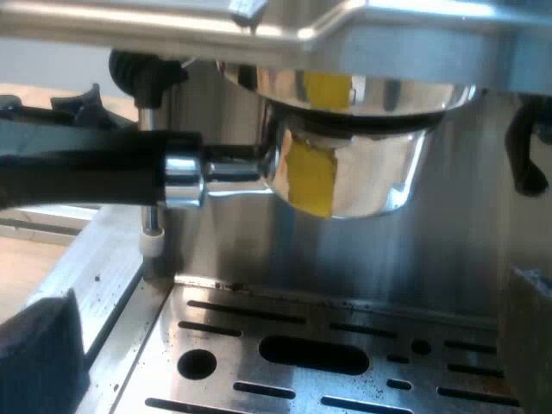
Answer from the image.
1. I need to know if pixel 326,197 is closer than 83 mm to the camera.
no
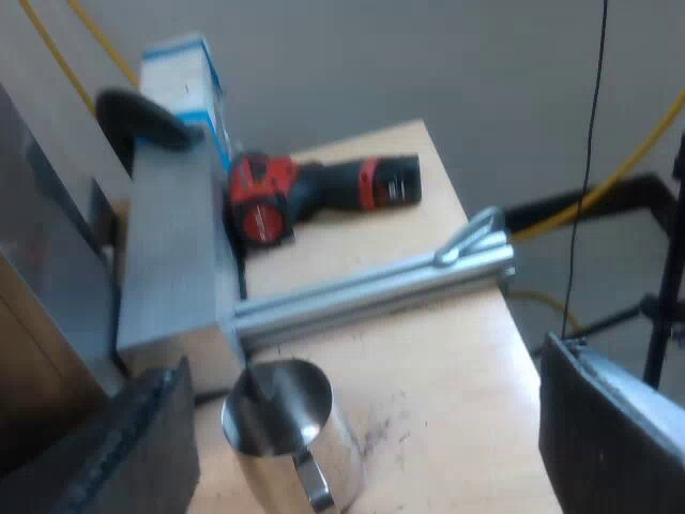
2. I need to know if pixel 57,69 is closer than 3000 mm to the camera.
yes
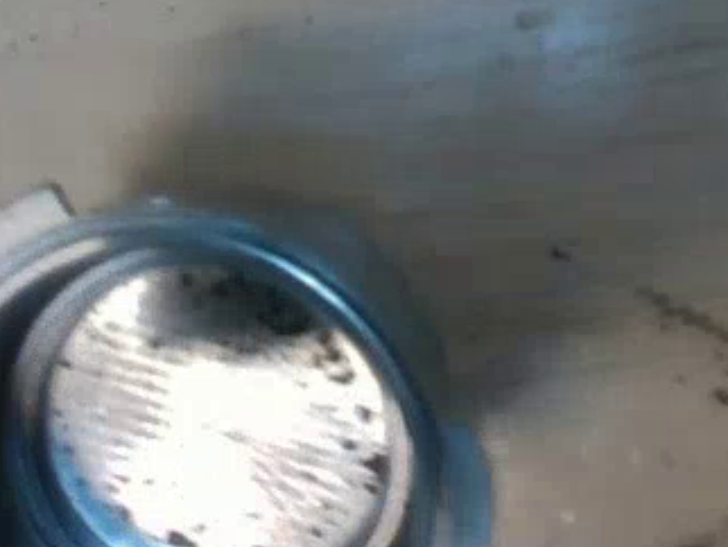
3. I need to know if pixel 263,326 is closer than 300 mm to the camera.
yes
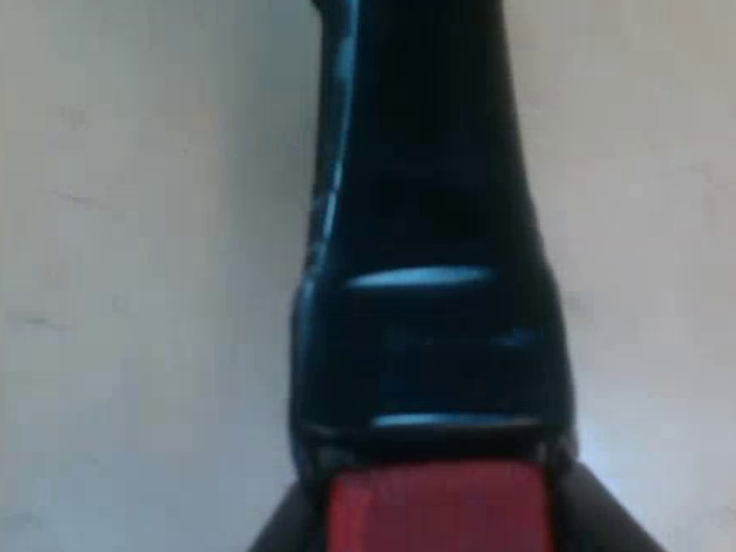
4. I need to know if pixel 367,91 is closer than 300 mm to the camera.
yes
